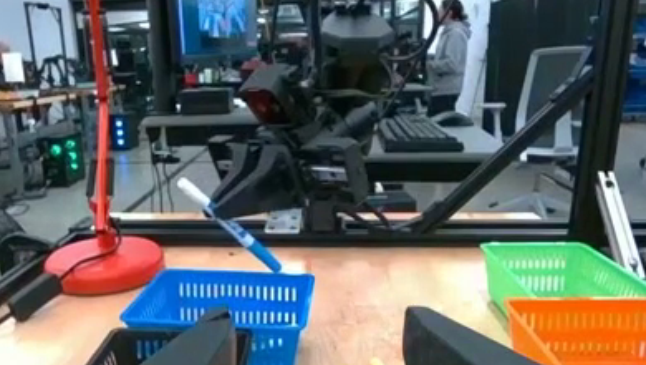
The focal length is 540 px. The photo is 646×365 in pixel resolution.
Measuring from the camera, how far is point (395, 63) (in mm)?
541

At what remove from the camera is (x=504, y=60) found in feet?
12.442

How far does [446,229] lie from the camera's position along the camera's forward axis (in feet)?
2.569

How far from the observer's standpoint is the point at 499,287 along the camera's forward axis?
0.566m

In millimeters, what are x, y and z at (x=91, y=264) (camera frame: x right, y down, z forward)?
(-276, 97, 610)

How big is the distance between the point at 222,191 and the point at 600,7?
549 millimetres

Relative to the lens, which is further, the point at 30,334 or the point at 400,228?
the point at 400,228

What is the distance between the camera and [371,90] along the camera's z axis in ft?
1.676

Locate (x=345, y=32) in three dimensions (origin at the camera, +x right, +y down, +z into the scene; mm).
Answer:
(18, -130, 486)

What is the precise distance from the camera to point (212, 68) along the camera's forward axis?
1306 mm

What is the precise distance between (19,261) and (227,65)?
872 mm

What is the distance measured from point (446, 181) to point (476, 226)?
11.86 inches

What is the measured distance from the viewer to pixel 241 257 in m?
0.708

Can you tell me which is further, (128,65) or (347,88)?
(128,65)

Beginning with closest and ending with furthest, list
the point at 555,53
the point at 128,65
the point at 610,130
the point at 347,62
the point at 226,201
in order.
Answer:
the point at 226,201
the point at 347,62
the point at 610,130
the point at 555,53
the point at 128,65

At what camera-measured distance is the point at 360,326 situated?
1.732 feet

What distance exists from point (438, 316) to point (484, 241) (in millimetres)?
690

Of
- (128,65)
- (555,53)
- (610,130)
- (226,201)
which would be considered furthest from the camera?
(128,65)

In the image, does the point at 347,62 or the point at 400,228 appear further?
the point at 400,228

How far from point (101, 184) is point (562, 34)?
11.981ft

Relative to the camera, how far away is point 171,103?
115.5 centimetres

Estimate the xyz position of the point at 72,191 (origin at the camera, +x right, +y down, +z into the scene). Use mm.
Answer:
(-2153, 71, 4406)

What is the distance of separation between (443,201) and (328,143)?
37.3 cm
